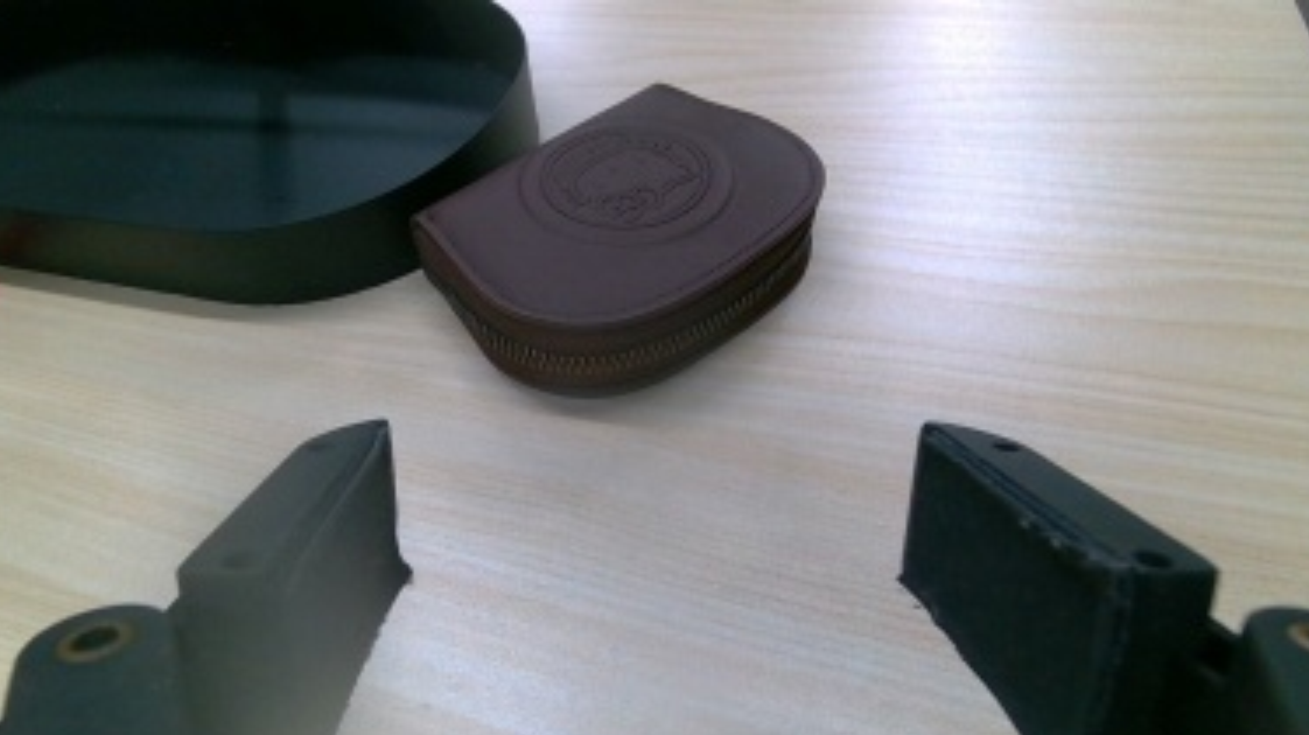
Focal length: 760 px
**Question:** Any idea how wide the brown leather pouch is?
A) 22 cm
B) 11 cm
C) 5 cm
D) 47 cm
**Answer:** B) 11 cm

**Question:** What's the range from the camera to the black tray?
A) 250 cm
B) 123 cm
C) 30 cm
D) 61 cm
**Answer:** C) 30 cm

